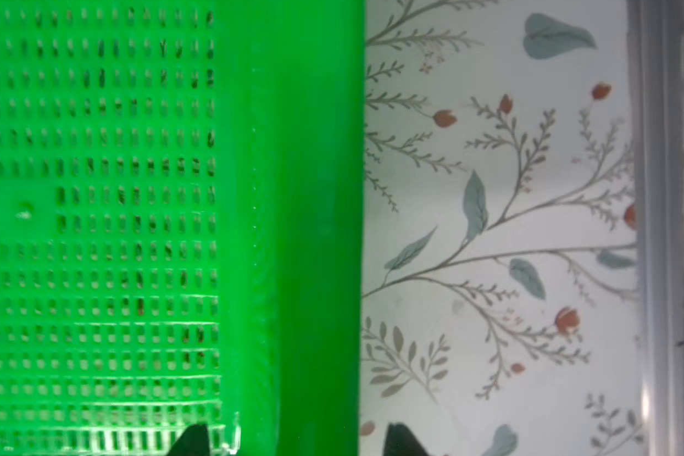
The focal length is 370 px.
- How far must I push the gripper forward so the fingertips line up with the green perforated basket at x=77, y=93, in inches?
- About 4.3 inches.
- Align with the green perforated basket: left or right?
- From what I can see, left.
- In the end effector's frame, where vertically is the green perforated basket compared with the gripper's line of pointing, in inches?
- Roughly 2.6 inches up.
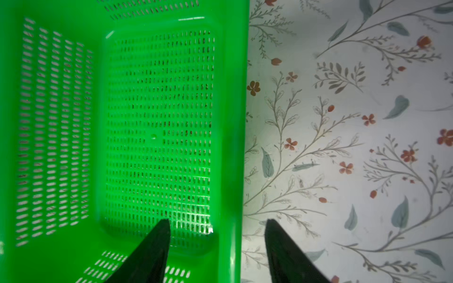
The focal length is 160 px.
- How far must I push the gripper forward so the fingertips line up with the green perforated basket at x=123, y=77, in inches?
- About 7.8 inches.
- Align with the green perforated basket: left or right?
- From what I can see, left.
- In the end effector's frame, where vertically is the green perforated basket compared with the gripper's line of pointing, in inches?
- Roughly 2.2 inches up.
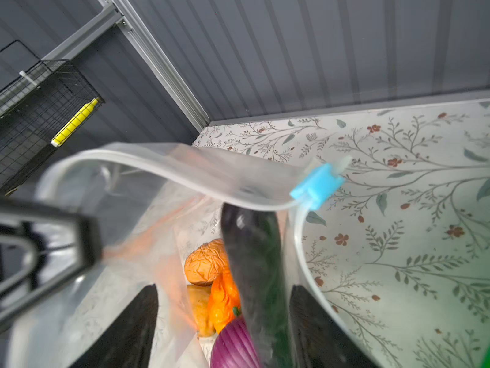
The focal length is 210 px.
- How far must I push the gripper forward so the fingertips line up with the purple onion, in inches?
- About 1.3 inches.
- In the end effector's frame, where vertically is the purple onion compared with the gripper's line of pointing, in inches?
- Roughly 4.5 inches down.
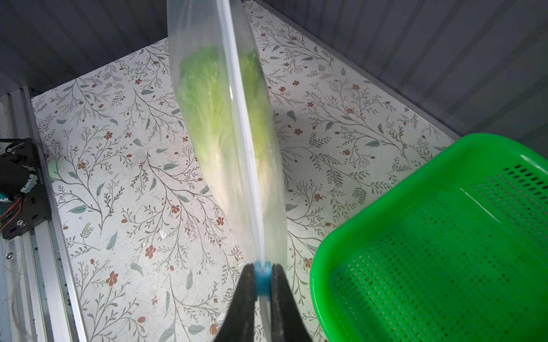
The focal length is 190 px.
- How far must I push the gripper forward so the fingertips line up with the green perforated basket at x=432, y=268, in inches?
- About 5.2 inches.
